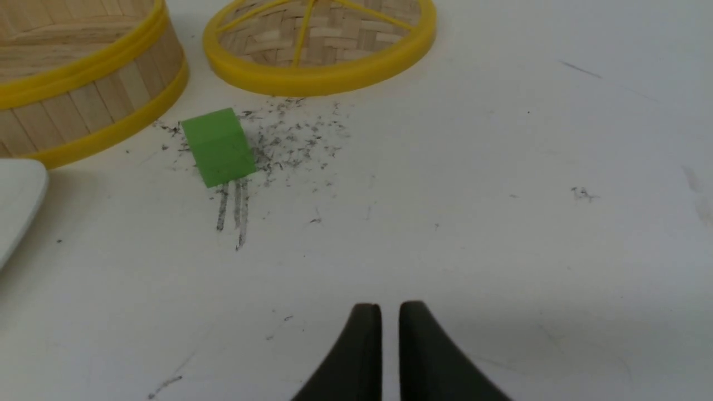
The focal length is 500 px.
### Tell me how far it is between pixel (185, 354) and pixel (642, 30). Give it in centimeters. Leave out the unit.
44.6

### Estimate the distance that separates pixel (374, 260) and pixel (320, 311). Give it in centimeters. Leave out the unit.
4.3

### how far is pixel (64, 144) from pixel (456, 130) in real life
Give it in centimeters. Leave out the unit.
28.3

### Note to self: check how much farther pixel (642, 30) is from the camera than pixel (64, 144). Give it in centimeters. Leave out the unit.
7.8

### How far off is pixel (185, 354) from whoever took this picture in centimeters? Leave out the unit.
25.0

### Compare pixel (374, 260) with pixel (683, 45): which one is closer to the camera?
pixel (374, 260)

